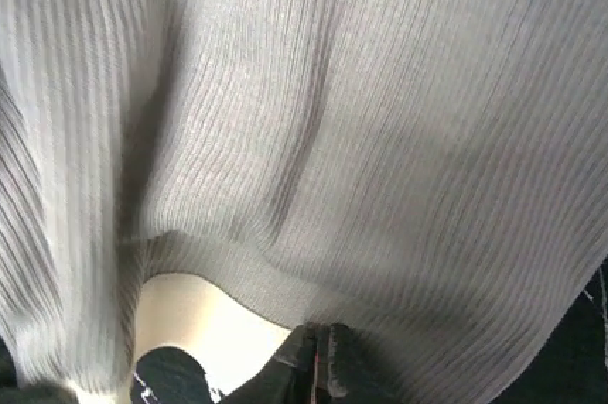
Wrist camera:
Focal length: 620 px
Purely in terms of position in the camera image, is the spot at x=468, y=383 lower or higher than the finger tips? Lower
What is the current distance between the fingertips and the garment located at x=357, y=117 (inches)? Roughly 2.3 inches
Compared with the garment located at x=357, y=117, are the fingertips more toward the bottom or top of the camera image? Bottom
